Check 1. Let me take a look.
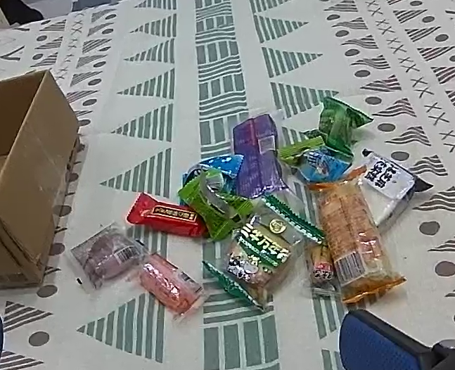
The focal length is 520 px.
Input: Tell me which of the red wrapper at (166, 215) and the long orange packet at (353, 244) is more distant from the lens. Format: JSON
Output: {"value": "red wrapper"}
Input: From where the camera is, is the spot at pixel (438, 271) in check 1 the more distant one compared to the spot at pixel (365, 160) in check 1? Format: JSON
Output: {"value": false}
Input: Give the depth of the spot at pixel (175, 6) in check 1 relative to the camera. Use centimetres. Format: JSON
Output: {"value_cm": 78.3}
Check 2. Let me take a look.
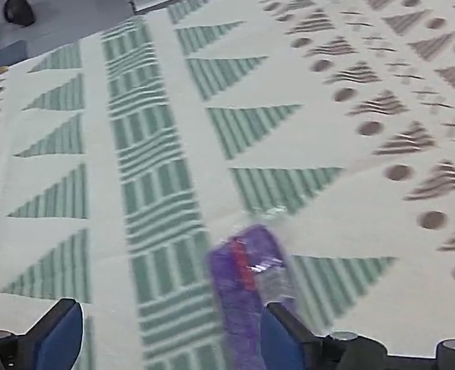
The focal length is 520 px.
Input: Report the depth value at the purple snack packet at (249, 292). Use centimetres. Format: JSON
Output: {"value_cm": 27.0}
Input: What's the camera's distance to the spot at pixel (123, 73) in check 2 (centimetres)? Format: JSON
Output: {"value_cm": 52.8}
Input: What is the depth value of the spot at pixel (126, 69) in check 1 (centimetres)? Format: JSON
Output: {"value_cm": 66.6}
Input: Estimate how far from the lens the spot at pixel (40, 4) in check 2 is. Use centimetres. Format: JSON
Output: {"value_cm": 197.3}
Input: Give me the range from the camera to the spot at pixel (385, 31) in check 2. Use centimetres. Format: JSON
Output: {"value_cm": 45.8}
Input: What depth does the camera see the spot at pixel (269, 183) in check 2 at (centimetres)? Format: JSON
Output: {"value_cm": 35.9}
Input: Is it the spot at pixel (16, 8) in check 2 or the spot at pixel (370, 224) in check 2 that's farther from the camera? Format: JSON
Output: {"value": "spot at pixel (16, 8) in check 2"}
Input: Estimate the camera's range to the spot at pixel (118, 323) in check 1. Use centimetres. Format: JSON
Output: {"value_cm": 39.3}
